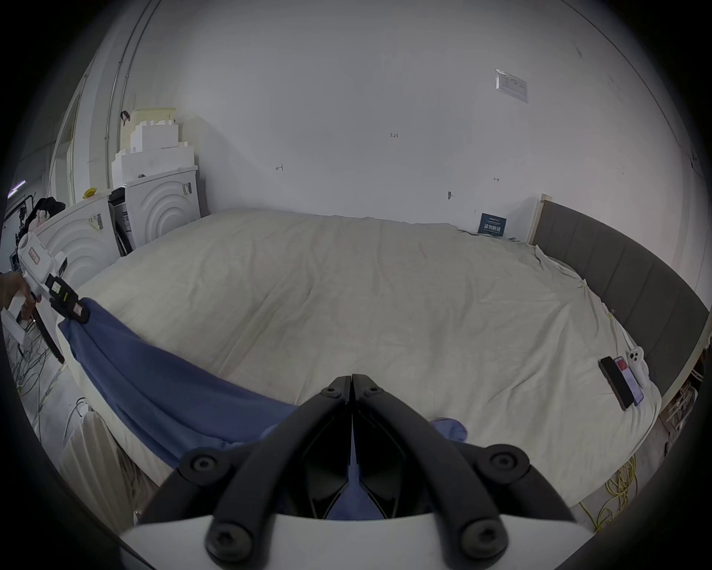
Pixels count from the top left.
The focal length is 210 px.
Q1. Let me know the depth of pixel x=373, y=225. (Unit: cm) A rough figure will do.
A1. 92 cm

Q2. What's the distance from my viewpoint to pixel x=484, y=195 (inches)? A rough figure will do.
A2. 39 in

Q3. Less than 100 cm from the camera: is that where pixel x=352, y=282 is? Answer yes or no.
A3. Yes

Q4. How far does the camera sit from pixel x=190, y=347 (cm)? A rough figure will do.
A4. 28 cm

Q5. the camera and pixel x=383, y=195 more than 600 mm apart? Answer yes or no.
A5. Yes

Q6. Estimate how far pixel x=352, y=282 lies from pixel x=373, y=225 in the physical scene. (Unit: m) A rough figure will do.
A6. 0.52 m

